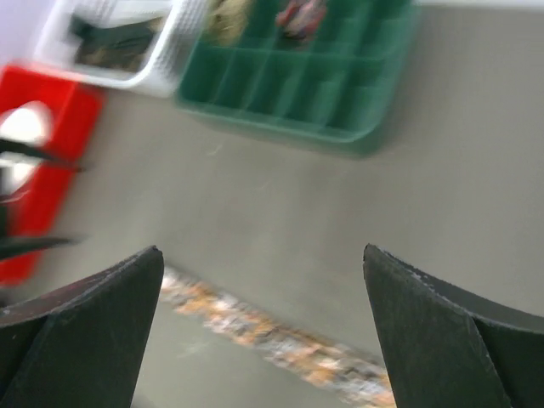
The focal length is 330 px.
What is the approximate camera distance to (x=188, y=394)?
465 mm

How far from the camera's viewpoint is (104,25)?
69.7 cm

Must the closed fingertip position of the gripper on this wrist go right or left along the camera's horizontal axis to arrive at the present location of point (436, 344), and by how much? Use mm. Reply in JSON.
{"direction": "right", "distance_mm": 47}

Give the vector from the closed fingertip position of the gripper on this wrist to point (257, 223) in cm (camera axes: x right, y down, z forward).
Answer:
(-1.8, 0.3, 33.3)

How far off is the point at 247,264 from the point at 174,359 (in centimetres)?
18.1

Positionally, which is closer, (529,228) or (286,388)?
(529,228)

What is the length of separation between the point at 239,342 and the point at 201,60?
0.423 m

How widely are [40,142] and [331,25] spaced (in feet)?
2.036

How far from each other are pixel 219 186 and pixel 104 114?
350 mm

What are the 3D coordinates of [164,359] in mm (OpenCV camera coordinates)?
(-161, 229, 495)

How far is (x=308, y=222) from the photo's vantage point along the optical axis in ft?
1.472

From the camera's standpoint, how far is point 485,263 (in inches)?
13.96

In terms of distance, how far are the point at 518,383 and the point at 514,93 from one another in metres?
0.428

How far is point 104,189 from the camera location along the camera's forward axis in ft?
2.082

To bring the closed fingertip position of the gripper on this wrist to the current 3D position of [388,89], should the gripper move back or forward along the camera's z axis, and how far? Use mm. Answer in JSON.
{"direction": "forward", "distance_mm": 219}

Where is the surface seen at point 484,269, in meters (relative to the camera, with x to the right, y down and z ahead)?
(0.229, 0.067, 0.354)

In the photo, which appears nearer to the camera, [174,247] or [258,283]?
[258,283]

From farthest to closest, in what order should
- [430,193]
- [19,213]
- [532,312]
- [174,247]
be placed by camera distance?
[19,213]
[174,247]
[430,193]
[532,312]

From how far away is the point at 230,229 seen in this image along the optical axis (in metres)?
0.497

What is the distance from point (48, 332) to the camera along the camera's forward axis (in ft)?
0.230

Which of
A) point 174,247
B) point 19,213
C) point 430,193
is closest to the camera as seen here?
point 430,193

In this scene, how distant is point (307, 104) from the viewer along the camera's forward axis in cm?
47.0

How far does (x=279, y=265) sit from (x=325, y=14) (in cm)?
34.5

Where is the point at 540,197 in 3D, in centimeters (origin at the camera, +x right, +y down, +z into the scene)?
(28.3, -1.0, 34.7)

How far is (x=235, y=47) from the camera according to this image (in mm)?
492

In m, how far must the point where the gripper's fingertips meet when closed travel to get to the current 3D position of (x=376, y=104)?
0.275

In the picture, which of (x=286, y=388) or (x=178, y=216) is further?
(x=178, y=216)
